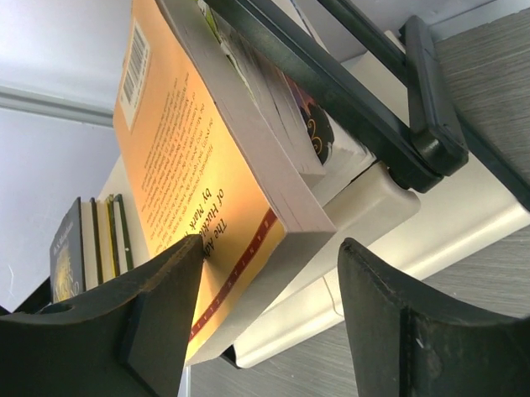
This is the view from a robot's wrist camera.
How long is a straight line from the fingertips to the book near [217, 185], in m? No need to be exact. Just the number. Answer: 0.03
